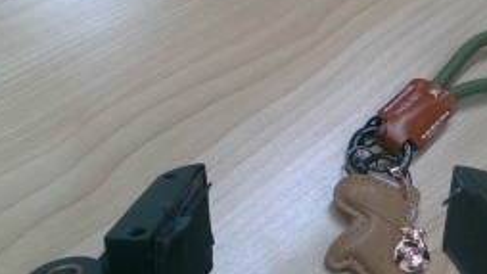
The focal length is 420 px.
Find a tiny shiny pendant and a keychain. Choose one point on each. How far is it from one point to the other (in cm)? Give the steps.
Tiny shiny pendant: pixel (411, 253), depth ≈ 16.3 cm
Keychain: pixel (380, 248), depth ≈ 16.1 cm
Offset across the image ≈ 1.3 cm
Depth offset = 16.3 − 16.1 = 0.2 cm
Straight-line distance = √(offset across the image² + depth offset²) = √(1.3² + 0.2²) = 1.3 cm
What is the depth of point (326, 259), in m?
0.163
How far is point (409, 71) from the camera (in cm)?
21.1
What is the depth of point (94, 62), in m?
0.195
